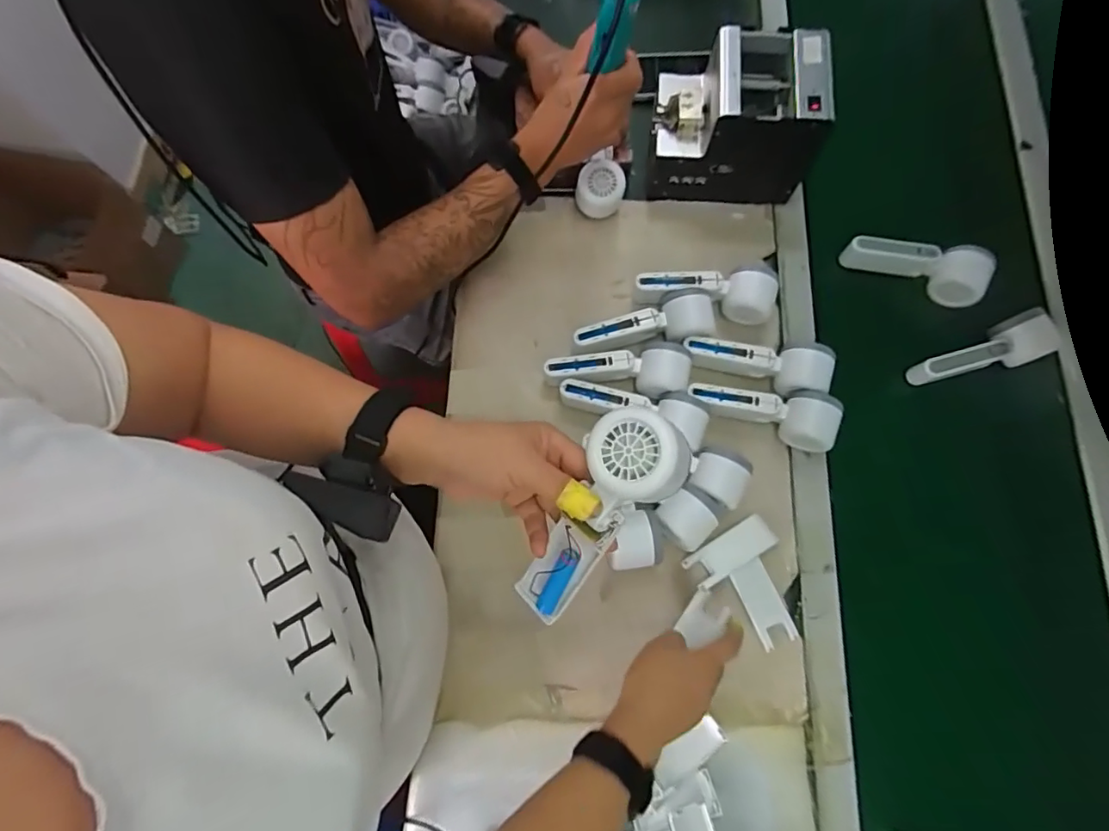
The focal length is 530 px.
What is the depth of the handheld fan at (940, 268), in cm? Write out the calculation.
Edges: (837, 260), (994, 275)
True span: about 19.3 cm
Span in pixels = sqrt((994 - 837)^2 + (275 - 260)^2) = 158 px
Depth = focal length * true span / span in pixels = 530 * 19.3 / 158 = 64.7 cm
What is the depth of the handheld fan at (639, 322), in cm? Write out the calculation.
Edges: (573, 335), (714, 310)
True span: about 17.4 cm
Span in pixels = sqrt((714 - 573)^2 + (335 - 310)^2) = 143 px
Depth = focal length * true span / span in pixels = 530 * 17.4 / 143 = 64.5 cm
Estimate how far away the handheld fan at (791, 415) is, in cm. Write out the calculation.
Edges: (689, 387), (838, 429)
True span: about 17.7 cm
Span in pixels = sqrt((838 - 689)^2 + (429 - 387)^2) = 155 px
Depth = focal length * true span / span in pixels = 530 * 17.7 / 155 = 60.5 cm
